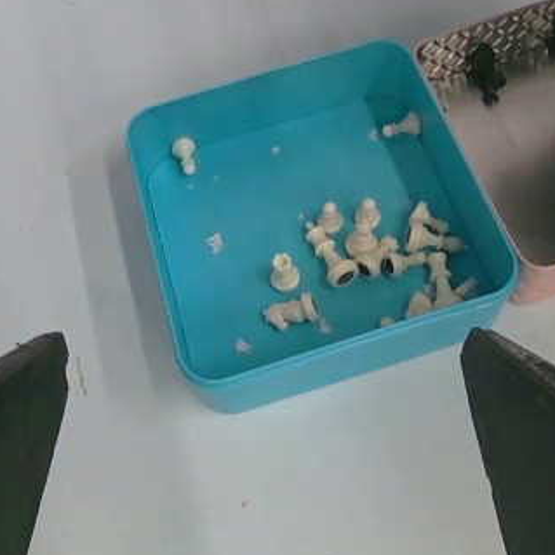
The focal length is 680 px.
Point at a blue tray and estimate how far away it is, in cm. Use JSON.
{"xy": [291, 141], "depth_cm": 46.1}
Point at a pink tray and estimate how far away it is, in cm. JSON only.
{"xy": [541, 147], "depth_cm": 44.0}
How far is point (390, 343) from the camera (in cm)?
35.5
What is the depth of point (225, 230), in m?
0.44
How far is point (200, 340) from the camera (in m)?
0.41
